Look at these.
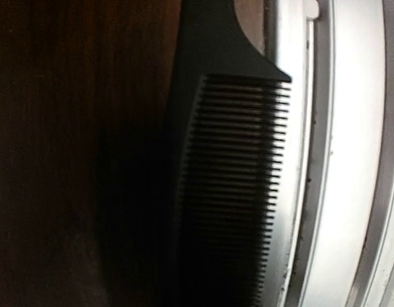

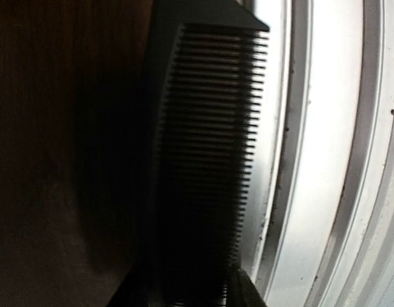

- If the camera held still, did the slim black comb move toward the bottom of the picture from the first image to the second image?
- no
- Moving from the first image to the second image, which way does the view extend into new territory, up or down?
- down
